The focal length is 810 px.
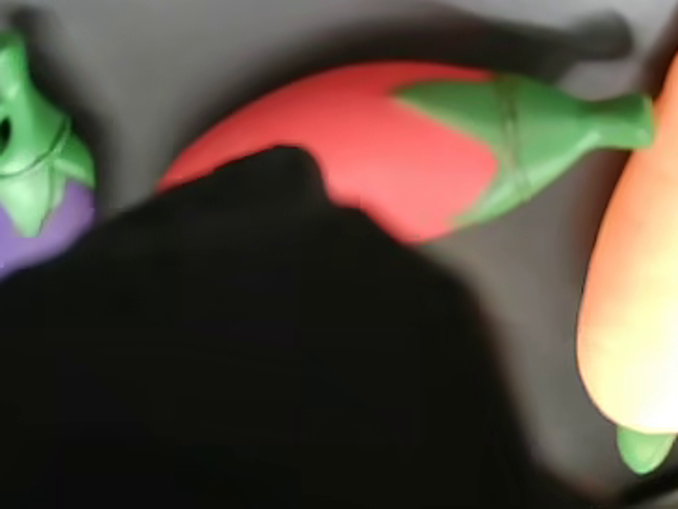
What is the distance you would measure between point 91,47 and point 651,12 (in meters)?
0.13

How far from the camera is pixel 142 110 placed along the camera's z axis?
197mm

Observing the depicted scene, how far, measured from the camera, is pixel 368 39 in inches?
6.79

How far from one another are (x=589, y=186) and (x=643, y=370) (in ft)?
0.16

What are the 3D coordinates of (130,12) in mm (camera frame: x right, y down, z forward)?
(-49, -57, 175)

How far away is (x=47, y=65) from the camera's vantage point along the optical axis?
189 mm

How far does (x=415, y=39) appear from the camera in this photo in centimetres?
17.1

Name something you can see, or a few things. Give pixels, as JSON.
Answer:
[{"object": "chilli", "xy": [366, 151]}, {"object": "purple eggplant", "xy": [13, 214]}]

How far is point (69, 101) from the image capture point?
0.20 m

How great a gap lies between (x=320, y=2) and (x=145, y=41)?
0.04 meters

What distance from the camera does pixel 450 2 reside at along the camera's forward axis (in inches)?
6.40

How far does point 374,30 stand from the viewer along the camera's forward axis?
170 mm

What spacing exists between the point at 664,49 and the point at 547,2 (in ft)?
0.09

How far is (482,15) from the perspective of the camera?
16.4 cm

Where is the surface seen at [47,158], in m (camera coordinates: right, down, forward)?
(-0.072, -0.024, 0.184)
